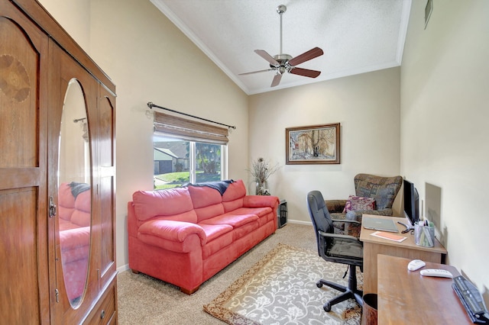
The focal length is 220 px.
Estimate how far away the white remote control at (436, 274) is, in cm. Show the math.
Opposite edges: (419, 272), (452, 274)
Physical span across the view ≈ 18.1 cm
Span in pixels = √((452 − 419)² + (274 − 272)²) = 33 px
Depth = focal length × physical span ÷ span in pixels = 220 × 18.1 ÷ 33 = 120.7 cm
